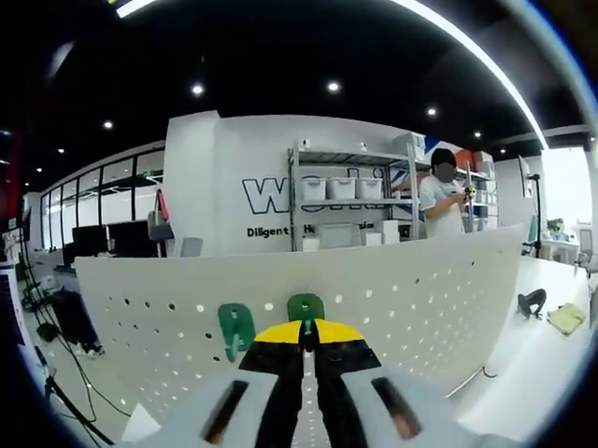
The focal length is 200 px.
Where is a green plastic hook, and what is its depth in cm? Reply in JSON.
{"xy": [306, 306], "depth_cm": 12.4}
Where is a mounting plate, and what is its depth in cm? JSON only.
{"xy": [392, 289], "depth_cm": 14.9}
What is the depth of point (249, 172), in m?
2.43
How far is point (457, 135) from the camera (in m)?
2.83
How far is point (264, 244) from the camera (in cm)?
253.7
